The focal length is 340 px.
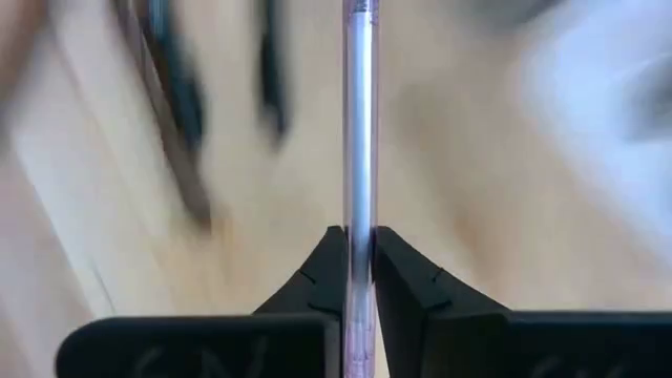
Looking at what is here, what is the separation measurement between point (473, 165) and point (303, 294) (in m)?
0.112

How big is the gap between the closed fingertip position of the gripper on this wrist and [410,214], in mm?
50

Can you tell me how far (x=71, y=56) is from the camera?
0.169 metres

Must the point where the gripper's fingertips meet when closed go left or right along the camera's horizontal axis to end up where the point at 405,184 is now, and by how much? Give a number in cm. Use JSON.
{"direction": "right", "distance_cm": 2.1}

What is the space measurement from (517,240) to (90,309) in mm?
211

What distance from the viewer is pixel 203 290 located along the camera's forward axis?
167 millimetres

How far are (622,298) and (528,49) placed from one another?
0.113m

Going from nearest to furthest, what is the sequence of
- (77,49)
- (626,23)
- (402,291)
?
(402,291) < (626,23) < (77,49)

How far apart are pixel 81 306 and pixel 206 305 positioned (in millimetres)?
69

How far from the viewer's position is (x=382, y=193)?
155 millimetres

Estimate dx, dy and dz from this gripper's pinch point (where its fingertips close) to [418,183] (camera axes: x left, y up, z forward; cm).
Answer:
(-2.6, 2.1, 4.3)

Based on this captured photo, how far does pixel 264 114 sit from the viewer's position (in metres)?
0.159

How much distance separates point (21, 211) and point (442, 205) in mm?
213

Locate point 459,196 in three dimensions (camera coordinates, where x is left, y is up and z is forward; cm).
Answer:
(-5.4, -0.3, 15.1)

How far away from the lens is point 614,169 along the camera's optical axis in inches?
5.53

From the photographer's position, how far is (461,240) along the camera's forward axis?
0.497 ft

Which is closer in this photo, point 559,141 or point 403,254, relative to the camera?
point 403,254

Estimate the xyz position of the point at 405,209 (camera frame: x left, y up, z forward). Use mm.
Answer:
(-31, -9, 154)

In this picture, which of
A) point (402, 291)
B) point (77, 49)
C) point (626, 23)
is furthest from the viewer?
point (77, 49)

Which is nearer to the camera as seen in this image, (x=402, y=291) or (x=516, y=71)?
(x=402, y=291)

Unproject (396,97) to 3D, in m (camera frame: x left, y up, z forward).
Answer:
(-0.027, 0.041, 0.152)

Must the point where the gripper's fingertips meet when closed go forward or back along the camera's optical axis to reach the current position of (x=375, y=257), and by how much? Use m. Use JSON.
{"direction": "back", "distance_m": 0.019}

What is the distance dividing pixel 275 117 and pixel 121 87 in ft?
0.263

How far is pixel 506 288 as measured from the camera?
15.0 centimetres

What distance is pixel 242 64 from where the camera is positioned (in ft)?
0.524

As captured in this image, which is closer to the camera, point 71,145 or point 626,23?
point 626,23

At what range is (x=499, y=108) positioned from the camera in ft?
0.482
